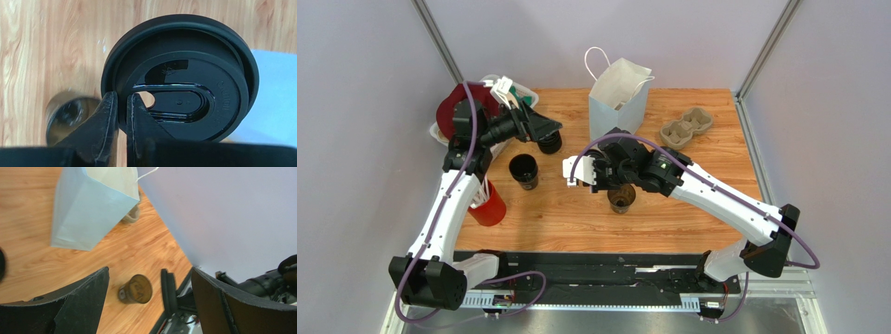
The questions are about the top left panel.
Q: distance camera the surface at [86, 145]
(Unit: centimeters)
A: 7.6 cm
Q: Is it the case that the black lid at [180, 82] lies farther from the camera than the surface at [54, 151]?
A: yes
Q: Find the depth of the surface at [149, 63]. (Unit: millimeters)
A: 131 mm
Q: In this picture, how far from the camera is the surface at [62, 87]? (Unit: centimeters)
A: 38.2 cm
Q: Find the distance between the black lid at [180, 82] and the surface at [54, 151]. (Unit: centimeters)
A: 11.1 cm
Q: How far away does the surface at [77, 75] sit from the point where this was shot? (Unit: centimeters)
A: 39.0 cm
